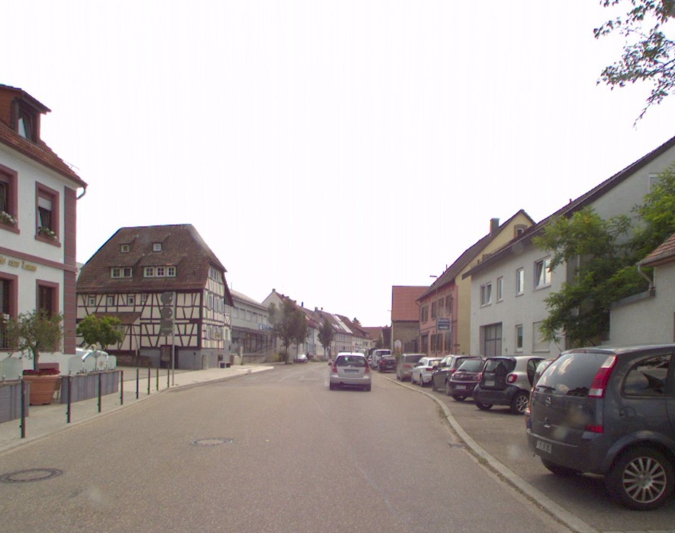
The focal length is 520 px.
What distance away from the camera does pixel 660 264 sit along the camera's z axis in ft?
50.6

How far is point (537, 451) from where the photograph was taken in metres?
5.71

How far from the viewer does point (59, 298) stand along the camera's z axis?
62.7ft

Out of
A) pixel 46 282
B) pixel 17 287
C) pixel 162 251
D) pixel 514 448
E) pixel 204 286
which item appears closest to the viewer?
pixel 514 448

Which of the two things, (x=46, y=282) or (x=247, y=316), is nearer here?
(x=46, y=282)

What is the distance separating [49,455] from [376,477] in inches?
192

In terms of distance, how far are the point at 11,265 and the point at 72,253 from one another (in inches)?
135

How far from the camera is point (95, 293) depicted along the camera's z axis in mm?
44474

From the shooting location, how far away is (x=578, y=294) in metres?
18.6

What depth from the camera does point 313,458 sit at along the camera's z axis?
7376mm

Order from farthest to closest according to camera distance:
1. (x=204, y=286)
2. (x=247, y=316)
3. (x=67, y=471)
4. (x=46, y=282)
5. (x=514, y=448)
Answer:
(x=247, y=316)
(x=204, y=286)
(x=46, y=282)
(x=514, y=448)
(x=67, y=471)

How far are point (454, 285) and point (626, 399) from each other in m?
37.7

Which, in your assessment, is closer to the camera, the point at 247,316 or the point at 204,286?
the point at 204,286

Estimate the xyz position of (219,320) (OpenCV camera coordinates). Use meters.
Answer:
(-10.72, 4.98, 46.93)

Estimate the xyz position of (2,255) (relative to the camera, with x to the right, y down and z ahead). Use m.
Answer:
(-10.49, -0.28, 16.47)

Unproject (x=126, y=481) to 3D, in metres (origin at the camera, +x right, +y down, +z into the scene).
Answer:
(-2.55, 2.55, 5.92)

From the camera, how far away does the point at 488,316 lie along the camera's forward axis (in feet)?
106

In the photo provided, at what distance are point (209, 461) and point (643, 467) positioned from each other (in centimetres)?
533

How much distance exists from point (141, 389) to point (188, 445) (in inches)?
539

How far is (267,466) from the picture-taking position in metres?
6.71

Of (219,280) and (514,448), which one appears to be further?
(219,280)

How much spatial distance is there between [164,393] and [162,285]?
2508 cm

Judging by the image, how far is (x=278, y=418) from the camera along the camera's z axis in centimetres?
1194
